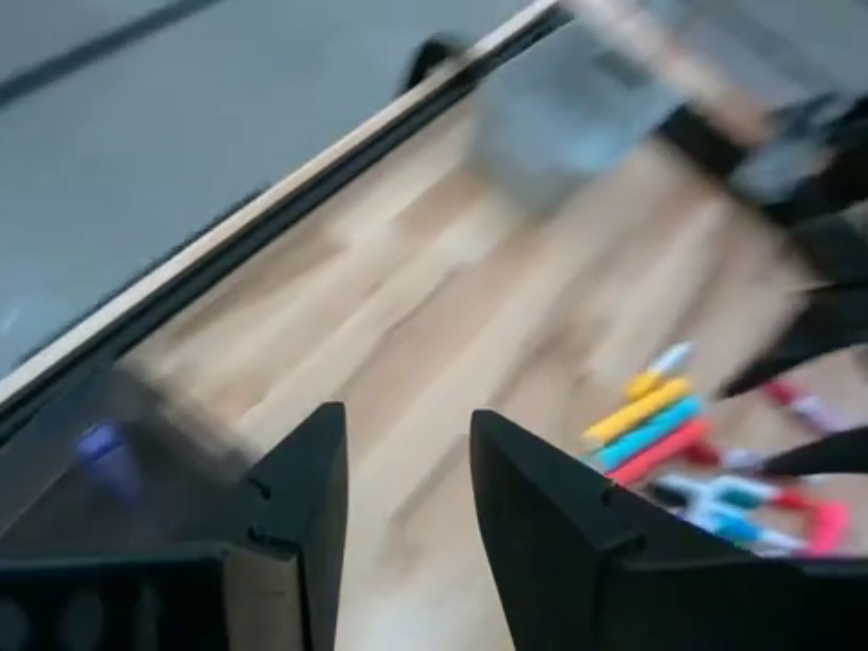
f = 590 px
**distance left right from fingers to the purple highlighter seen at x=102, y=445?**
0.194 m to the left

**Question for the scene: gripper goes 0.5 m ahead in its facing direction — is the purple highlighter seen at x=102, y=445 still beyond it?**
No

